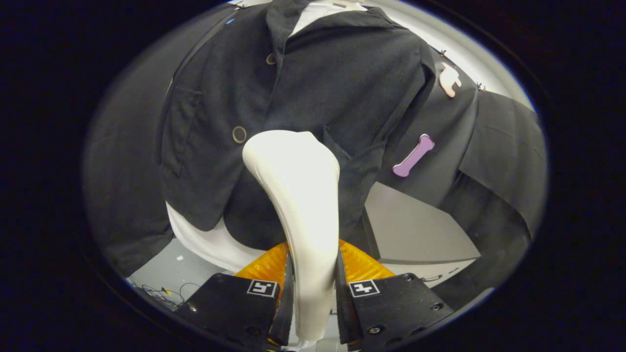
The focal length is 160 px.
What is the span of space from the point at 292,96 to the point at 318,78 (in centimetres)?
3.9

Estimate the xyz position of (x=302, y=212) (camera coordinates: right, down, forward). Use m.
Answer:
(-0.011, 0.028, 0.112)

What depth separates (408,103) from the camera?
171 mm

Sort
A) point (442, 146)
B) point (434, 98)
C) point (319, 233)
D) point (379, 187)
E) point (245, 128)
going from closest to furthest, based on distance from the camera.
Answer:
1. point (319, 233)
2. point (245, 128)
3. point (379, 187)
4. point (434, 98)
5. point (442, 146)

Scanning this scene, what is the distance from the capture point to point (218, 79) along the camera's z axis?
12.5cm

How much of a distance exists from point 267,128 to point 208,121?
83mm

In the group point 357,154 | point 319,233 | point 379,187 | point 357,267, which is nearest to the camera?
point 357,267

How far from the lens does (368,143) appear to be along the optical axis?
18.6cm

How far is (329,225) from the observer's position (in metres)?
0.115

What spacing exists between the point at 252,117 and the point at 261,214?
0.142 metres

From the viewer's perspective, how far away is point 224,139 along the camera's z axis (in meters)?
0.159

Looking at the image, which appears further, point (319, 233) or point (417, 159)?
point (417, 159)

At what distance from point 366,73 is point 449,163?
0.927 meters

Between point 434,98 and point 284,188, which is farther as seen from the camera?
point 434,98

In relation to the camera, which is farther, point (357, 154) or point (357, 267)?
point (357, 154)

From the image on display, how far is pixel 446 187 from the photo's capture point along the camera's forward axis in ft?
2.434

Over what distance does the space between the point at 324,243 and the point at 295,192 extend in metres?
0.048

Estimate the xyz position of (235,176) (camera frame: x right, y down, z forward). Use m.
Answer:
(-0.100, -0.002, 0.175)

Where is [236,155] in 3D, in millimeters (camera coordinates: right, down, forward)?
(-94, -30, 166)

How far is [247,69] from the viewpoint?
13.0cm

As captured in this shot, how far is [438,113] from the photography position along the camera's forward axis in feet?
1.908

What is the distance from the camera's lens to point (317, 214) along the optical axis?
4.48 inches

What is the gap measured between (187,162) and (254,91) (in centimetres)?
14.2
